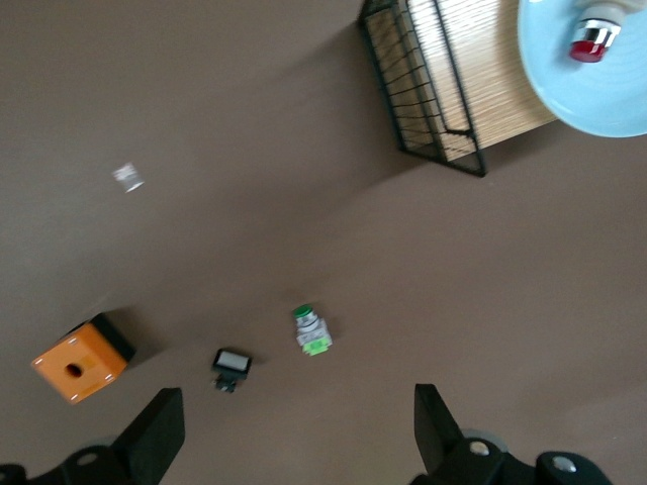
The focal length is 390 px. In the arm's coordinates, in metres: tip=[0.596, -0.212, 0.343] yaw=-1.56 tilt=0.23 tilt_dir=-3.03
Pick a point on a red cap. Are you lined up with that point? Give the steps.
Red cap: at (587, 45)
Going straight down, the gripper lands at: (311, 208)
Gap right in the image: about 0.211 m
Gap up in the image: about 0.157 m
Image right, in the arm's axes = (cos(yaw), sin(yaw)) = (cos(-1.56), sin(-1.56)) = (0.011, -1.000)
Image up, in the arm's axes = (-sin(yaw), cos(yaw)) = (1.000, 0.011)
Move = gap right * image right + gap up * image up = 0.211 * (0.011, -1.000) + 0.157 * (1.000, 0.011) = (0.159, -0.209) m
New position = tip + move = (0.596, -0.212) + (0.159, -0.209) = (0.755, -0.421) m
Length of the move = sqrt(0.159^2 + (-0.209)^2) = 0.263 m
Lined up (within 0.02 m)? 0.263 >= 0.02, so no
